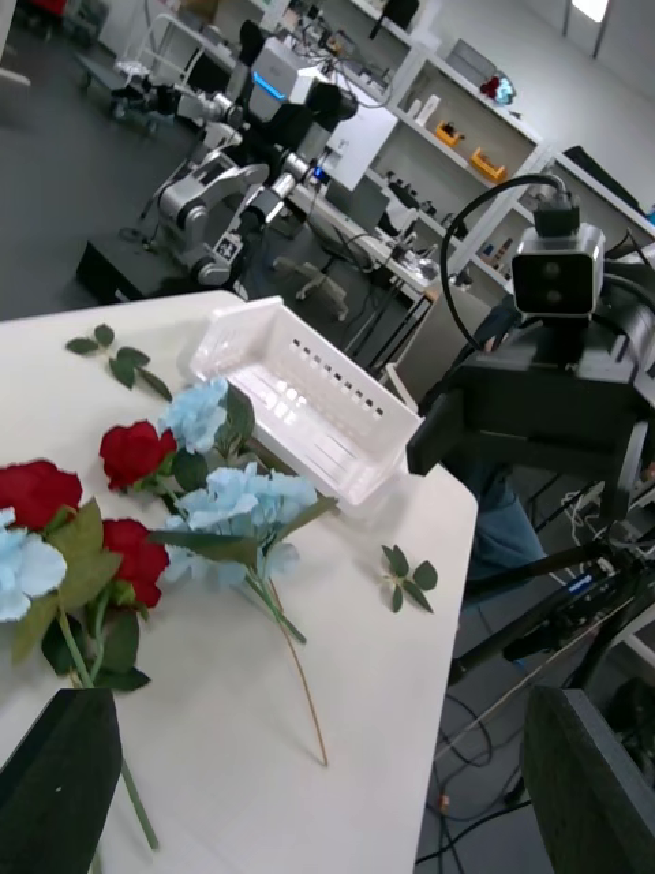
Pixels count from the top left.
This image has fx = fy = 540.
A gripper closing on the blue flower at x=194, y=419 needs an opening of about 6.5 cm.
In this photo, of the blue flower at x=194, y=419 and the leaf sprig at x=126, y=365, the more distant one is the leaf sprig.
